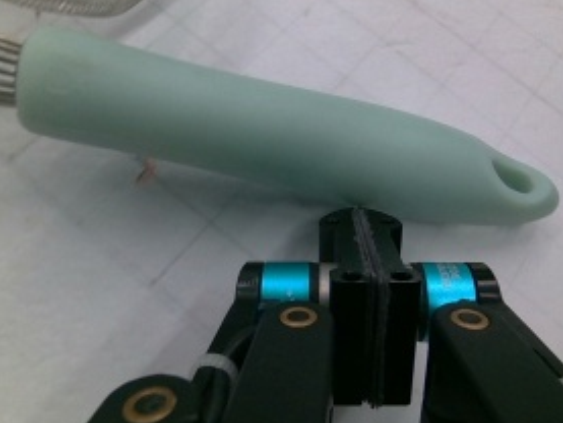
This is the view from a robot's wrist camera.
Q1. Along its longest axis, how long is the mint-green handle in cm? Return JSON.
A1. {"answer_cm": 12.1}

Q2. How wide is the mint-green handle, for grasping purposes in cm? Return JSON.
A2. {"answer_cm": 2.3}

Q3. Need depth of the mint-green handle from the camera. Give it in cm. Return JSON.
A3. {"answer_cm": 9.4}

